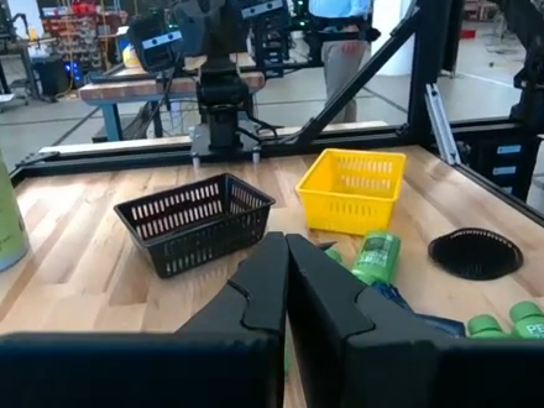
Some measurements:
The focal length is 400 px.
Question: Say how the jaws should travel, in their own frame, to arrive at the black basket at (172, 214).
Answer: 10.9 cm left / 14.4 cm down / 35.9 cm forward

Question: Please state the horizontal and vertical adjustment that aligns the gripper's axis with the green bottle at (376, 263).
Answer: 10.6 cm right / 13.8 cm down

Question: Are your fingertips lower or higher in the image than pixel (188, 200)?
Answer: Lower

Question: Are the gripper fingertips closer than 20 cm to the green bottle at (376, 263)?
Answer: No

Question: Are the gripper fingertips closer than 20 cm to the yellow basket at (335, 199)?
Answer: No

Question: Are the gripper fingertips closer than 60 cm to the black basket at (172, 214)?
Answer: Yes

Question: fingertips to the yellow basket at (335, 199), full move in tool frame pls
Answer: 8.4 cm right / 11.1 cm down / 32.7 cm forward

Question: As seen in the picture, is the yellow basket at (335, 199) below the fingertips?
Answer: No

